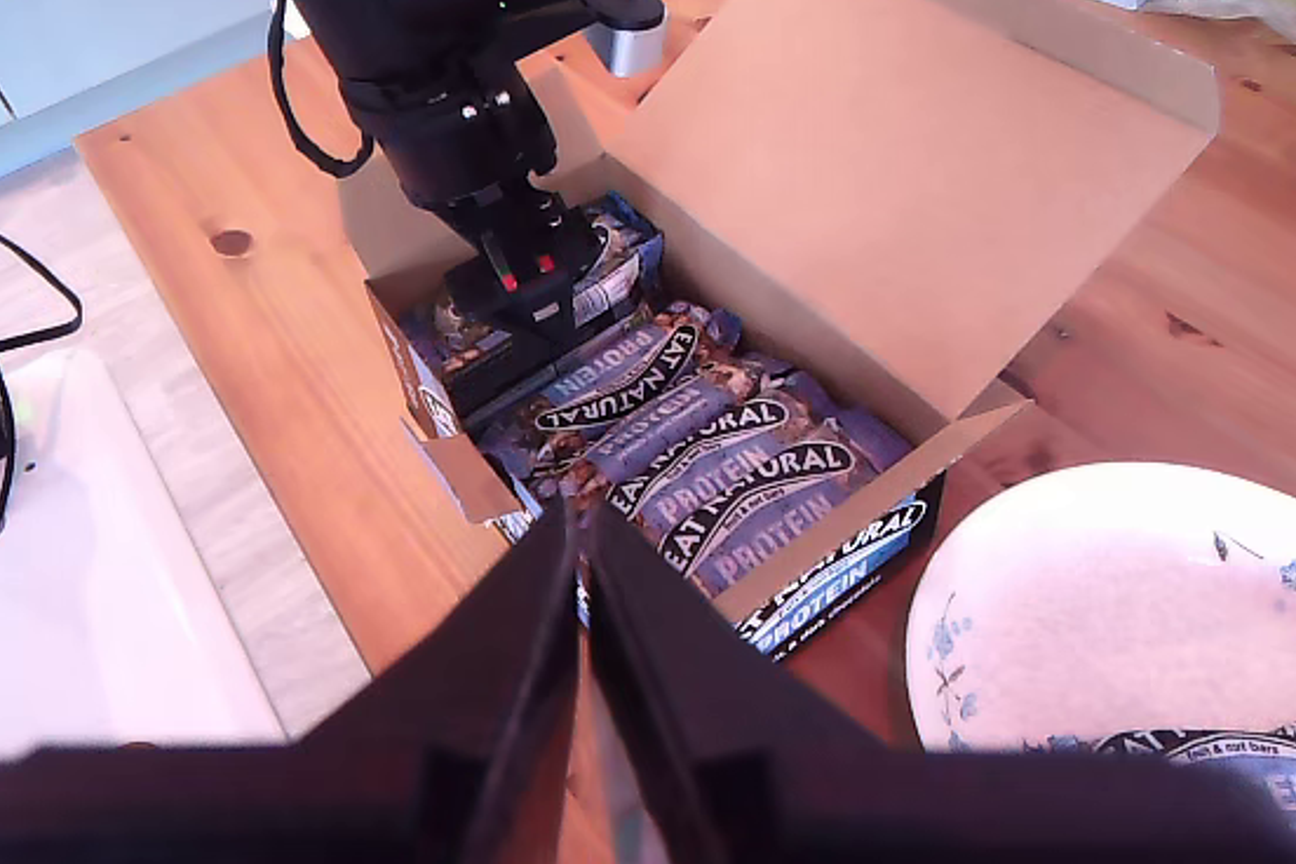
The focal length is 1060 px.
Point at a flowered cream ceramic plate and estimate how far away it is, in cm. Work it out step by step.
Position in the image: (1116, 597)
Edges: (1103, 466), (1103, 733)
Size in pixels = 733 - 466 = 267 px
Real size ~ 10.3 cm
Distance = focal length * real size / size in pixels = 1060 * 10.3 / 267 = 40.9 cm
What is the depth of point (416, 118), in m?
0.37
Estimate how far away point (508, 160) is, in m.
0.39
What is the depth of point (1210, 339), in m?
0.51
